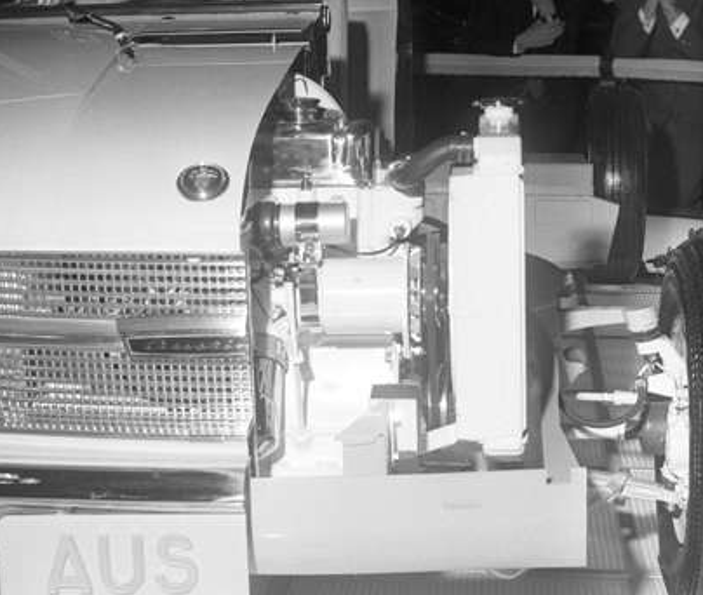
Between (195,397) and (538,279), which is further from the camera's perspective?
(538,279)

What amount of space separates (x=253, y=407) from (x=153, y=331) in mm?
244

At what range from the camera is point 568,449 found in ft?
9.64

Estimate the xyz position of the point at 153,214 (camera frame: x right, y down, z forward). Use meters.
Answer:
(-0.37, -0.15, 2.57)

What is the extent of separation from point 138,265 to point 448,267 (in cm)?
66

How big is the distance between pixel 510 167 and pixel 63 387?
966 millimetres

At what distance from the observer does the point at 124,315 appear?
2.61 meters

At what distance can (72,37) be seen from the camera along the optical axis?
11.4 feet

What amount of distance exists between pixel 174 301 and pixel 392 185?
0.65 meters

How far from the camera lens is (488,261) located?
2.65 meters

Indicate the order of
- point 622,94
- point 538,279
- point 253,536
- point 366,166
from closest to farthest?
1. point 253,536
2. point 366,166
3. point 538,279
4. point 622,94

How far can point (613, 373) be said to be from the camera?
16.8ft

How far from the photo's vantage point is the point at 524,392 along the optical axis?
105 inches

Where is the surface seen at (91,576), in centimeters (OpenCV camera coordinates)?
(-48, 51, 255)

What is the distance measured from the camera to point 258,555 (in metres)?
2.58

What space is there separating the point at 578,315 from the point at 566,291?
5.62 ft

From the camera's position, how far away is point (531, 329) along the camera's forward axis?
4.03m

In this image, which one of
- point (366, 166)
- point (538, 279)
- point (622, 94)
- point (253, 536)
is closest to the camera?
point (253, 536)

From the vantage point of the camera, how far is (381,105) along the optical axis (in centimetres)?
527

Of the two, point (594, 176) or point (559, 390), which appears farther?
point (594, 176)

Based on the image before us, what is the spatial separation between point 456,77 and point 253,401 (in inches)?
200

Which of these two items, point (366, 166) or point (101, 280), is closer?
point (101, 280)

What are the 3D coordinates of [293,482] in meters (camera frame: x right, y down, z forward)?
(-0.11, 0.34, 2.56)
